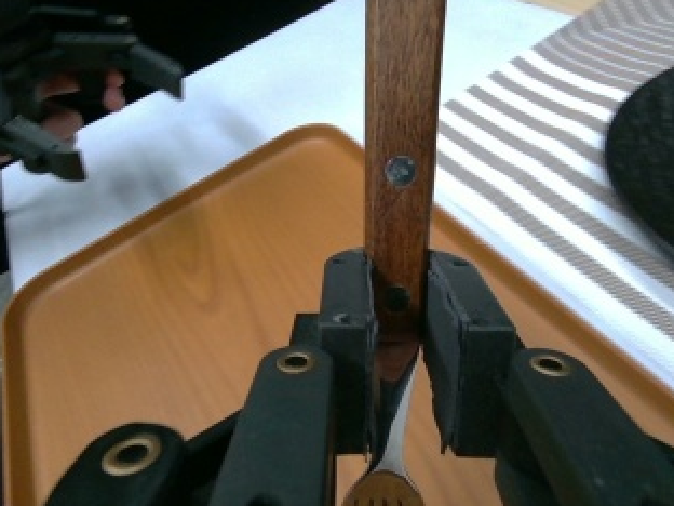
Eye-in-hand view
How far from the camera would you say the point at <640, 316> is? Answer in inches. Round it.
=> 9
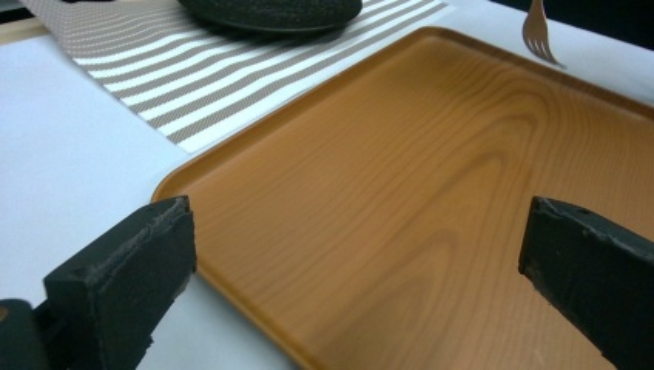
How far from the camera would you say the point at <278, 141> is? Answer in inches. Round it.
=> 9
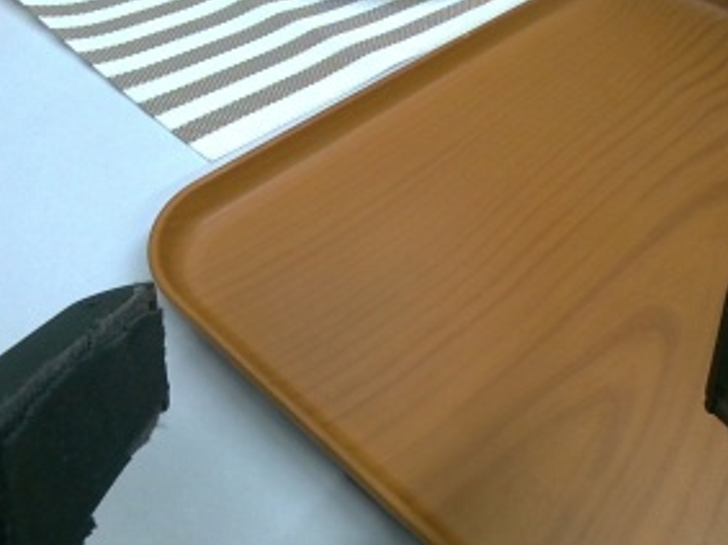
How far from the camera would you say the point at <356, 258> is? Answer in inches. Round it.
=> 7
